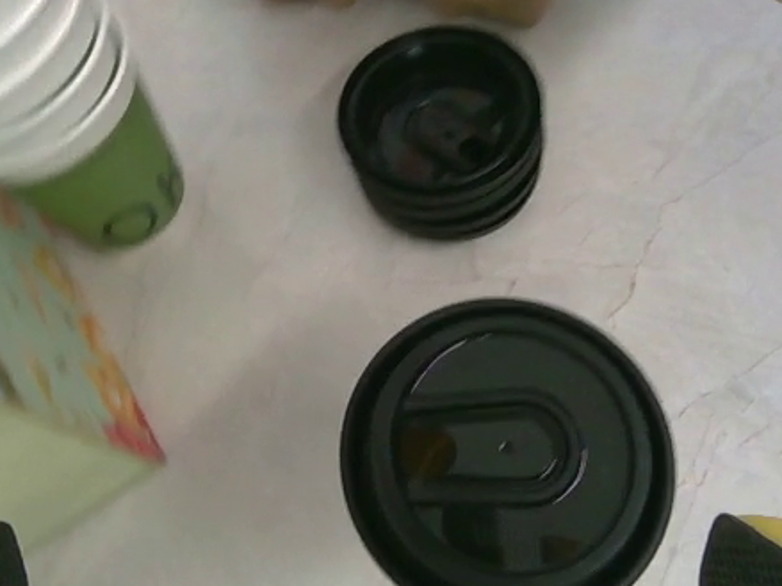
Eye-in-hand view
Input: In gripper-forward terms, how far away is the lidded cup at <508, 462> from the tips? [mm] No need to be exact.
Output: 73mm
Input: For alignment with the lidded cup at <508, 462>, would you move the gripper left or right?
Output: Right
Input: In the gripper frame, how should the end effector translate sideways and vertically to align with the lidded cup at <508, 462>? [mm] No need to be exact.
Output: Right 39mm, then down 46mm
